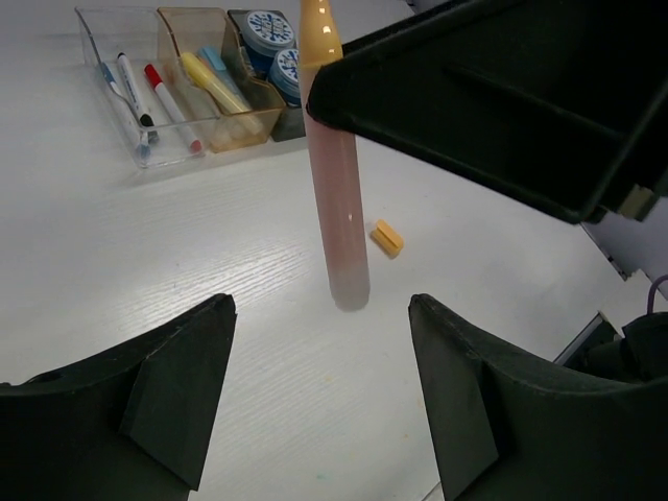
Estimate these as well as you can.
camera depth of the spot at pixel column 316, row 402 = 382 mm
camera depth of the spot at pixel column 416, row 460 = 397 mm
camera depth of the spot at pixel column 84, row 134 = 407 mm
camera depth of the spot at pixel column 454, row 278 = 533 mm
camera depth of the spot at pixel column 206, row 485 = 315 mm
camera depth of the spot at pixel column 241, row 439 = 341 mm
